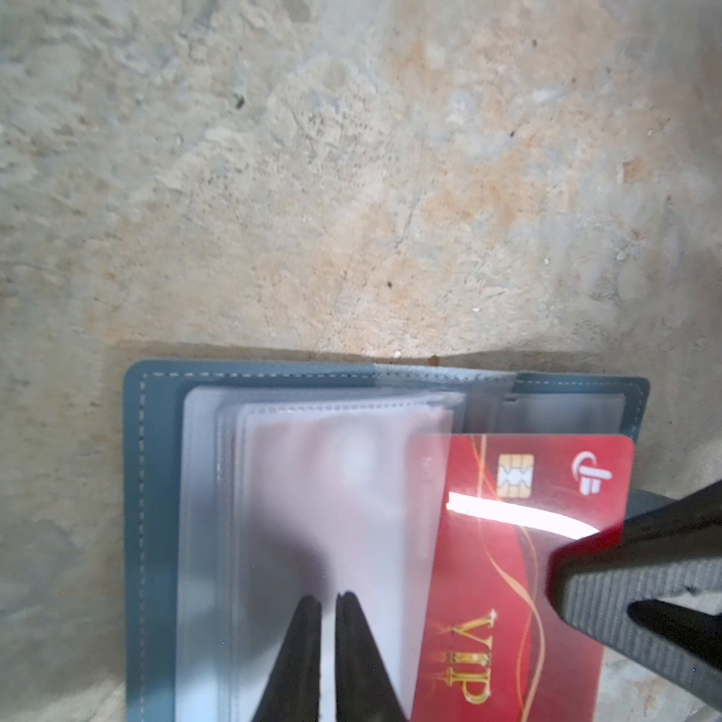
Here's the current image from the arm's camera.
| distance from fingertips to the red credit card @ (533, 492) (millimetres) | 60 |
